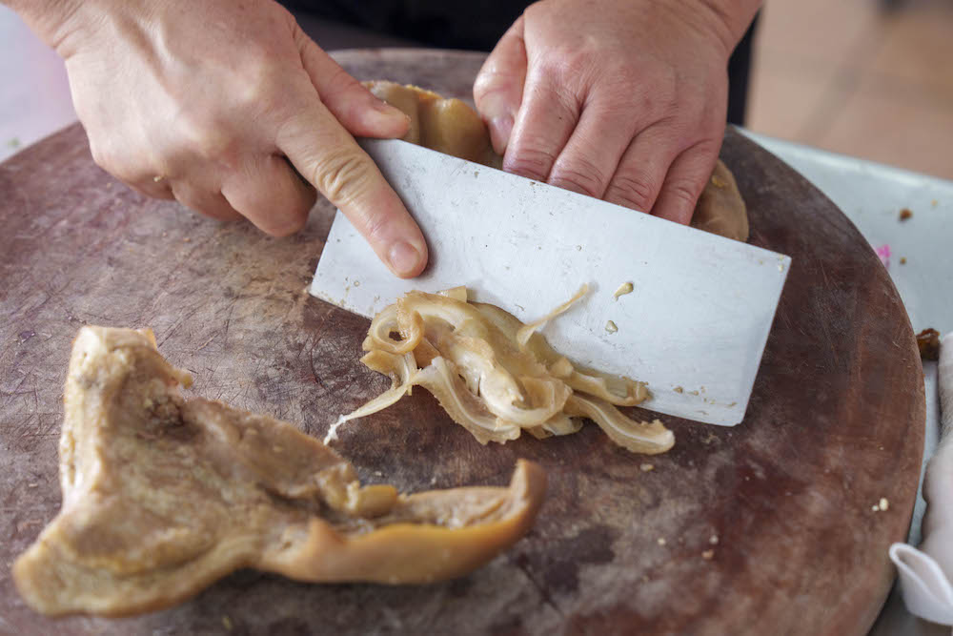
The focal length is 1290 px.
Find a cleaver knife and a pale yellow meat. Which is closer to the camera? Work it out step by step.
Cleaver knife: at (562, 254), depth ~ 60.3 cm
Pale yellow meat: at (231, 499), depth ~ 52.3 cm
Compare the depths: 52.3 < 60.3
Closer: pale yellow meat
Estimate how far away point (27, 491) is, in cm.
56.8
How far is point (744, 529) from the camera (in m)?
0.552
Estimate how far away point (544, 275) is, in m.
0.608
